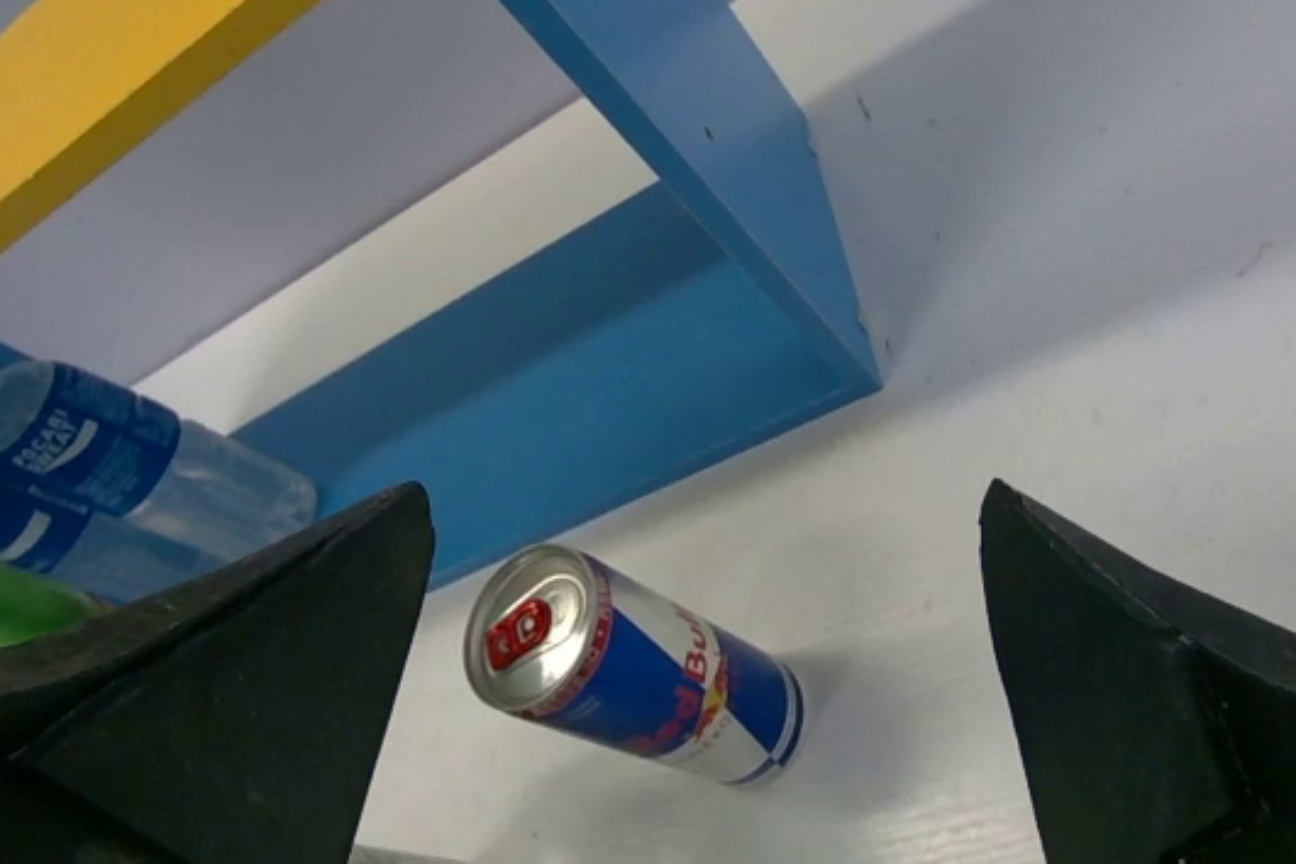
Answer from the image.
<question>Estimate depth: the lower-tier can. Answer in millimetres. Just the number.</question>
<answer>274</answer>
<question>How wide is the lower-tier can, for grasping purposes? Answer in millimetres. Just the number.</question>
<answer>48</answer>
